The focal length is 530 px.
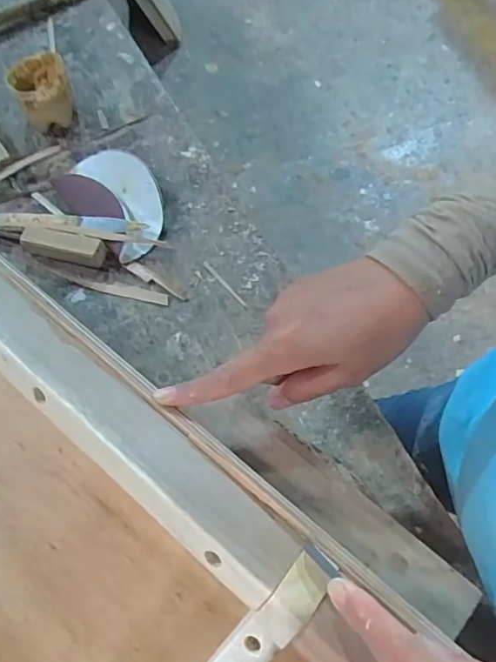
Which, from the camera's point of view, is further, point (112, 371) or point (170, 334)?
point (170, 334)

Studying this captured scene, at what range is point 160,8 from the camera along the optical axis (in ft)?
6.27

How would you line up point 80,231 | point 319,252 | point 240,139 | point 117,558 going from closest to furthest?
point 117,558, point 80,231, point 319,252, point 240,139

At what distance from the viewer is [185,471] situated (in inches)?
11.00

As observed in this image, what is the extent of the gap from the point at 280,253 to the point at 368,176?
403 mm

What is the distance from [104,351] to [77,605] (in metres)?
0.17

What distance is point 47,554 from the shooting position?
0.34 meters

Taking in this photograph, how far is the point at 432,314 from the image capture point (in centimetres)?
28.8

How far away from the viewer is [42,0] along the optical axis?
1.956 ft

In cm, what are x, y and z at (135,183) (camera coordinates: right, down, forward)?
(-10.4, -13.6, 48.8)

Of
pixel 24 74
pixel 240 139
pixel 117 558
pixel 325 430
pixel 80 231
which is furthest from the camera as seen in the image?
pixel 240 139

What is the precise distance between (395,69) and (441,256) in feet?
5.97

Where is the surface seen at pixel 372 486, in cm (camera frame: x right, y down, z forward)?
(9.3, 11.6, 39.1)

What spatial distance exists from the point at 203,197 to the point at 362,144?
1.30 meters

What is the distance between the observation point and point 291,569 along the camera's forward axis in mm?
255

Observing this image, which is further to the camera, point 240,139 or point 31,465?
point 240,139

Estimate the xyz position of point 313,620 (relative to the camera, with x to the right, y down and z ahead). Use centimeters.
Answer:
(3.1, 13.5, 24.1)

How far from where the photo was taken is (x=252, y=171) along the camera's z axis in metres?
1.62

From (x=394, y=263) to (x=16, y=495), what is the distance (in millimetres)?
290

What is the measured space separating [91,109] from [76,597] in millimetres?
461

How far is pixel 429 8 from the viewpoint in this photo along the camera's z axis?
202.5cm

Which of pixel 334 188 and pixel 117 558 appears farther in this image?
pixel 334 188

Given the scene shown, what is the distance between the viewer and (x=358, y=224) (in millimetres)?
1532
